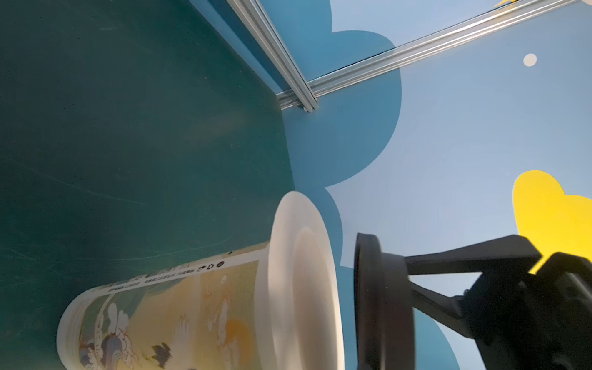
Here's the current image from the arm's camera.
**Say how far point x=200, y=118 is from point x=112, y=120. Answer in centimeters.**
Around 13.8 centimeters.

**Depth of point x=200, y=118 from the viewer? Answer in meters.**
Roughly 0.372 meters.

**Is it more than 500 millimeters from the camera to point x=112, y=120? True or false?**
False.

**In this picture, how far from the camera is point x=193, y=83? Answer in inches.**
About 14.8 inches.

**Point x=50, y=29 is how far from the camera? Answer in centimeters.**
That's 20.6 centimeters.

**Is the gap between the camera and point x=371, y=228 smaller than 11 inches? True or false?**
False.

